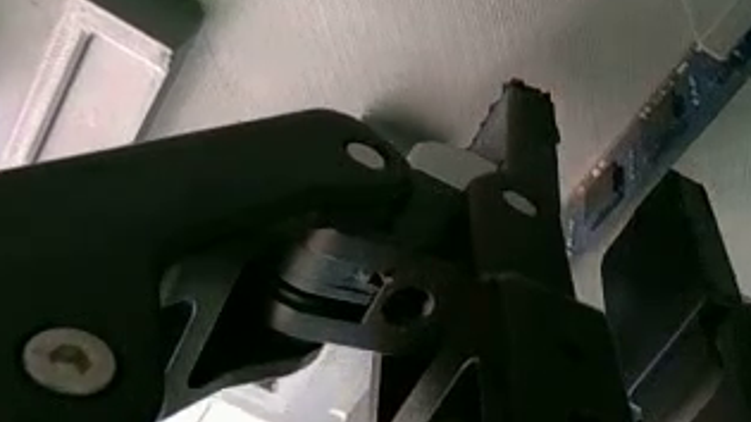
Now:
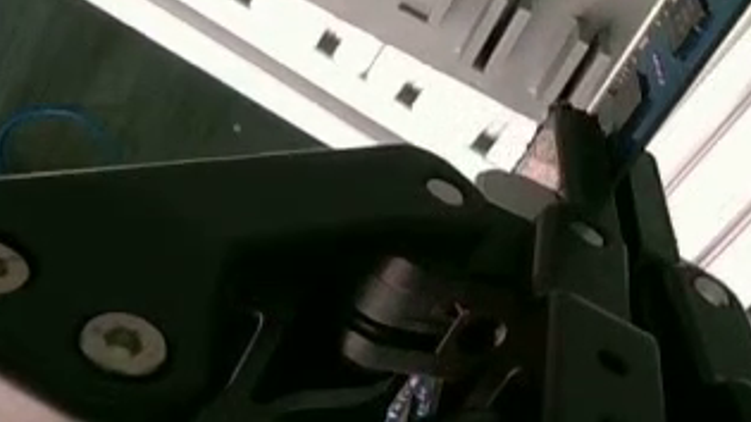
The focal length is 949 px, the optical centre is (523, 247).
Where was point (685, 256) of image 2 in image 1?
out of view
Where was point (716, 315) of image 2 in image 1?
on the gripper
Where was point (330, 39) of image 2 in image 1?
hidden
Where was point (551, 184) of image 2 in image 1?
moved
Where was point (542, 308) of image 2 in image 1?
on the gripper
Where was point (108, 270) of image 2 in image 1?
on the gripper
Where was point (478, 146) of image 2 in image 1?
out of view
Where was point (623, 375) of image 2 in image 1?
on the gripper
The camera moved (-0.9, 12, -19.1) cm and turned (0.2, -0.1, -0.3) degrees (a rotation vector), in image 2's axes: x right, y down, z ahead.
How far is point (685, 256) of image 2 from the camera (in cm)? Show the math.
Match in image 1: out of view, so can't triangulate
Estimated depth ≈ 44.9 cm
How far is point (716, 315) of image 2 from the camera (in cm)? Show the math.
Match in image 1: it moves with the camera, so can't triangulate
Estimated depth ≈ 12.8 cm
